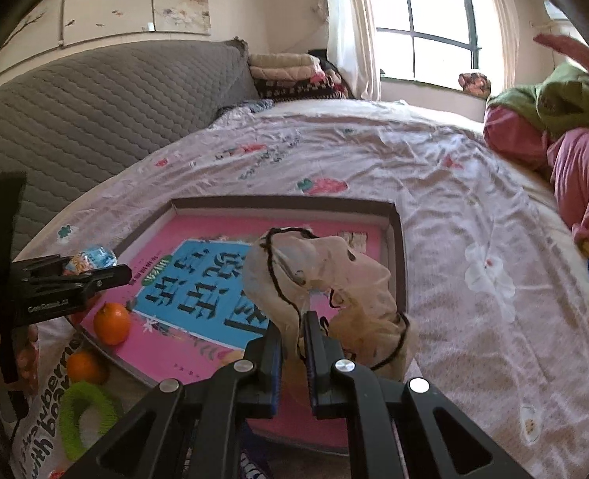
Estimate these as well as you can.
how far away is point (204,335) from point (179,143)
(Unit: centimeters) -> My estimate is 74.0 cm.
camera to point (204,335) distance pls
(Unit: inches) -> Approximately 6.5 in.
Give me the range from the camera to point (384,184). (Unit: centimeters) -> That's 34.8 cm.
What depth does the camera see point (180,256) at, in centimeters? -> Roughly 25.5 cm from the viewpoint.
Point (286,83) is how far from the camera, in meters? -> Depth: 1.543 m.
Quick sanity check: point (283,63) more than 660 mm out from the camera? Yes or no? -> Yes
